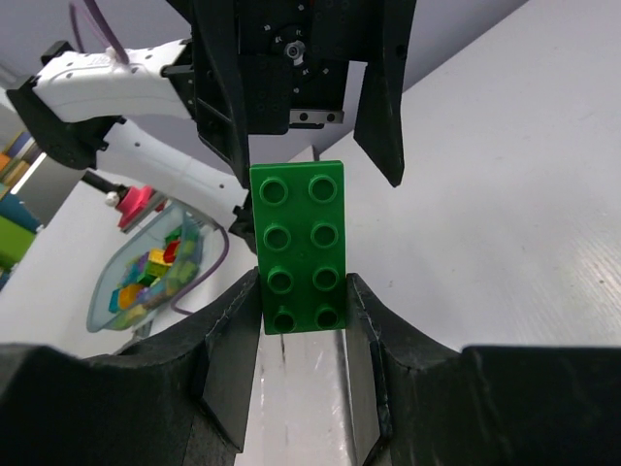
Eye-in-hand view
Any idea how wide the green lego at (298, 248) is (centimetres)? 3.0 cm or so.
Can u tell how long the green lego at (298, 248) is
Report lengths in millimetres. Estimated 61 mm.
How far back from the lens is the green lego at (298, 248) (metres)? Approximately 0.132 m.
